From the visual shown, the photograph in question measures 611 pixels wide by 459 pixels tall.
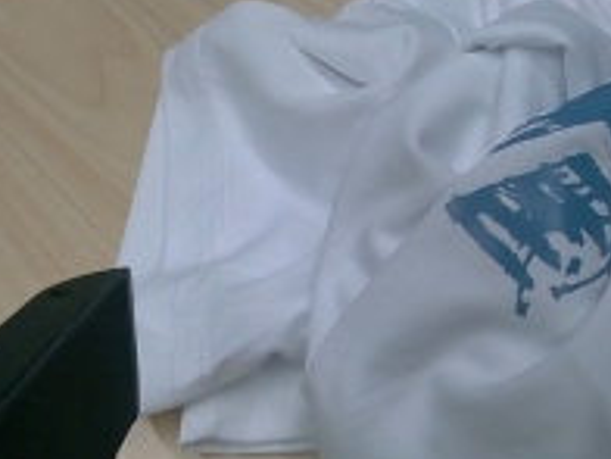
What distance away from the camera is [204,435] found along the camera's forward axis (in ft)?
0.518

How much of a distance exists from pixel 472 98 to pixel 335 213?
4.0cm

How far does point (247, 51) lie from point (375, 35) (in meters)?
0.038

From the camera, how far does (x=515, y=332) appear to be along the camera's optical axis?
0.125m

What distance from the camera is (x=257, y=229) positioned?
182 mm

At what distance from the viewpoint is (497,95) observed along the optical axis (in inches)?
5.57

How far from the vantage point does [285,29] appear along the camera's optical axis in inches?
7.65

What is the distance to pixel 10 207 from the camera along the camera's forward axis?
21.2 centimetres

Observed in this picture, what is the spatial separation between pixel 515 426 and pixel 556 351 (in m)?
0.015

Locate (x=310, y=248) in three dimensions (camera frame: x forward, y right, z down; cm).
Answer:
(17.2, 0.1, 0.5)

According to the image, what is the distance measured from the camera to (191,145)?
20.6 cm

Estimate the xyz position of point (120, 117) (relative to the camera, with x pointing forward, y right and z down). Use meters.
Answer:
(0.222, -0.059, -0.036)

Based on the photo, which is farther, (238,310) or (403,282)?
(238,310)

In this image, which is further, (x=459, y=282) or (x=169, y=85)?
(x=169, y=85)

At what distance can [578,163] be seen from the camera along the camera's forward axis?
0.424 ft

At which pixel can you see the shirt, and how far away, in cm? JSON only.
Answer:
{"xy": [550, 285], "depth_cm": 12.3}

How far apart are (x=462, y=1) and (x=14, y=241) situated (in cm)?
15.2

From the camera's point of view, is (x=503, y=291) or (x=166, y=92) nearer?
(x=503, y=291)
